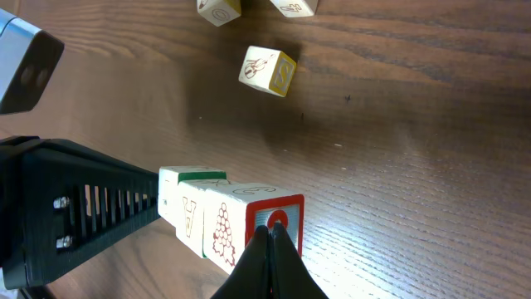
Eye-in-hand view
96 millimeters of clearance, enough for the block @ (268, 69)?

yep

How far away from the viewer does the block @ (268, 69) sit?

around 202 millimeters

